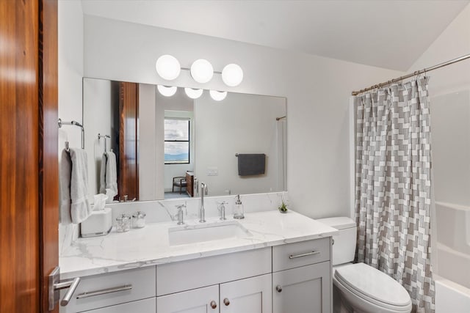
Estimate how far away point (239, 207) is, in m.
1.707
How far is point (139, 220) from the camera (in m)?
1.474
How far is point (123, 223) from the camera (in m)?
1.411
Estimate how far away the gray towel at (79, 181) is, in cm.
99.5
